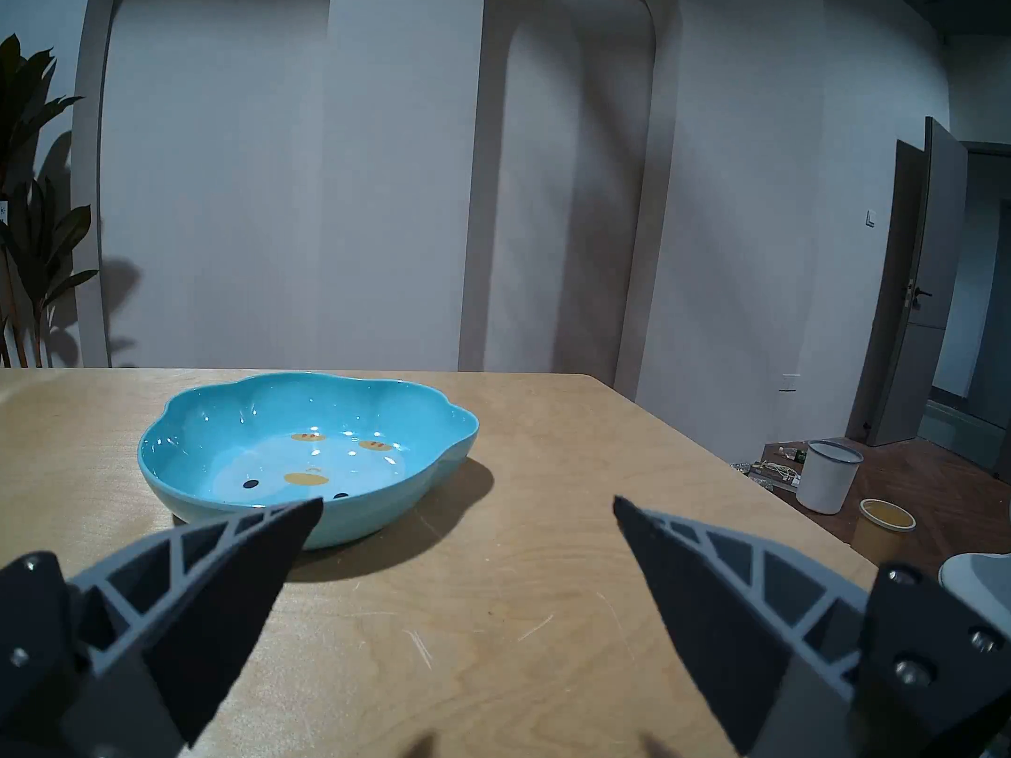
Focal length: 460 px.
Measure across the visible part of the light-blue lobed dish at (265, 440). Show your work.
Real size ~ 20.0 cm
Edge pixels: (138, 445), (450, 473)
Size in pixels = sqrt((450 - 138)**2 + (473 - 445)**2) = 313 px
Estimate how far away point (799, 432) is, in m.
2.537
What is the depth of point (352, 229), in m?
1.478
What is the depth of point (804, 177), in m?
1.850
